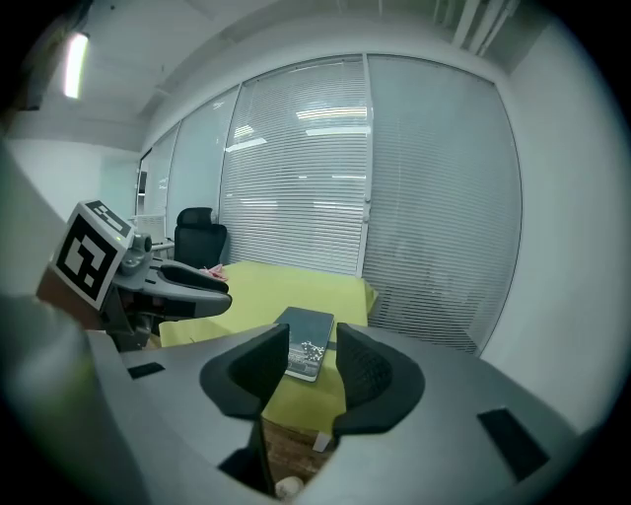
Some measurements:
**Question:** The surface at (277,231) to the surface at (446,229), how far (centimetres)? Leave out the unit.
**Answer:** 95.6

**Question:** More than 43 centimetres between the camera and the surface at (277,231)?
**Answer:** Yes.

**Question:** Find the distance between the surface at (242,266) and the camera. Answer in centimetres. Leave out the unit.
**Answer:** 80.9

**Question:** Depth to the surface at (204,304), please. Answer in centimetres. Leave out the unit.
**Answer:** 13.0

